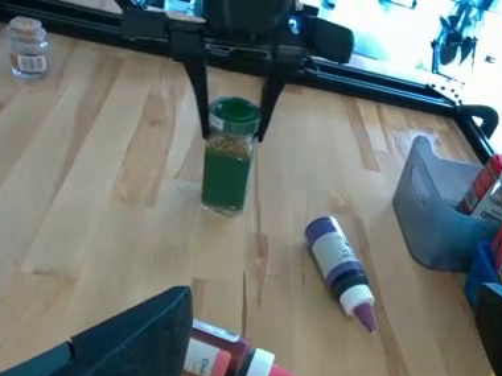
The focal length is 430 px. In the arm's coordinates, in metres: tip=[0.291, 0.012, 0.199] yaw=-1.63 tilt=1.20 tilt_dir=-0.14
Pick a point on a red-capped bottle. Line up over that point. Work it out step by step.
Red-capped bottle: pixel (222, 356)
Where the gripper would land: below the image
Error right in the image ≈ -0.028 m
Error up in the image ≈ 0.091 m
Image right, in the arm's axes = (cos(yaw), sin(yaw)) = (cos(-1.63), sin(-1.63)) = (-0.059, -0.998)
Image up, in the arm's axes = (-sin(yaw), cos(yaw)) = (0.998, -0.059)
Move = error right × image right + error up × image up = -0.028 × (-0.059, -0.998) + 0.091 × (0.998, -0.059) = (0.092, 0.023) m
Target = tip + move = (0.291, 0.012) + (0.092, 0.023) = (0.383, 0.035) m
Length of the move = √(0.092² + 0.023²) = 0.095 m
Lined up to begin with (within 0.02 m)? 0.095 ≥ 0.02, so no
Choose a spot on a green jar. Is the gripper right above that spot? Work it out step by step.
Green jar: pixel (234, 112)
Where the gripper would land: below the image
Error right in the image ≈ -0.050 m
Error up in the image ≈ 0.276 m
Image right, in the arm's axes = (cos(yaw), sin(yaw)) = (cos(-1.63), sin(-1.63)) = (-0.059, -0.998)
Image up, in the arm's axes = (-sin(yaw), cos(yaw)) = (0.998, -0.059)
Move = error right × image right + error up × image up = -0.050 × (-0.059, -0.998) + 0.276 × (0.998, -0.059) = (0.278, 0.034) m
Target = tip + move = (0.291, 0.012) + (0.278, 0.034) = (0.569, 0.046) m
Length of the move = √(0.278² + 0.034²) = 0.280 m
Lined up (within 0.02 m)? 0.280 ≥ 0.02, so no
